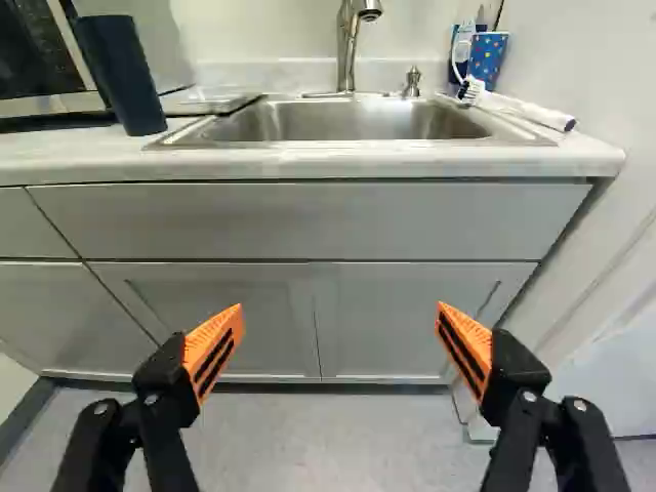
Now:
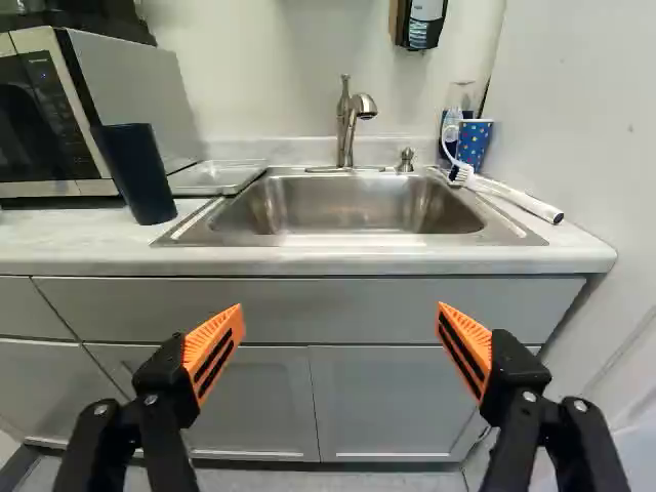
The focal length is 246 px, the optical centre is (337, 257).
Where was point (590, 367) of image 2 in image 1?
[586, 275]
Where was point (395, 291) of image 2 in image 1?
[396, 197]
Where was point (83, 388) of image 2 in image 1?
[91, 310]
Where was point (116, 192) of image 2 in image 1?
[103, 106]
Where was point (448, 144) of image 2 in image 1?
[459, 64]
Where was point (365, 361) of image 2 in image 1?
[364, 276]
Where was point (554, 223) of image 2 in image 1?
[564, 131]
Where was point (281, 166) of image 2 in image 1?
[276, 93]
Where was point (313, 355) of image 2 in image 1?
[313, 269]
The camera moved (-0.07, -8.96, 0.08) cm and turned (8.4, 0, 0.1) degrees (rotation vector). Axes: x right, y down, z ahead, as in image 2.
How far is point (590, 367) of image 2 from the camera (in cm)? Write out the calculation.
In image 1: (586, 275)
Lens distortion: too large to triangulate
Depth by eye ≈ 38.0 cm
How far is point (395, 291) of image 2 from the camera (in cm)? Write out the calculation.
In image 1: (396, 197)
Lens distortion: small
Corrected for the turn = (396, 197) rotated by (-8.4, 0, -0.1) degrees = (394, 234)
Parallax in y = 234 - 291 = -57 px
Pixels from centre = 234 - 257 = -23 px
Depth = (focal length * move down - pixels from centre * move ahead) / parallax = (246 * (-8.96) - (-23) * 0.08) / (-57) = (-2204.16 - (-1.84)) / (-57) = -2202.32 / (-57) = 38.6 cm
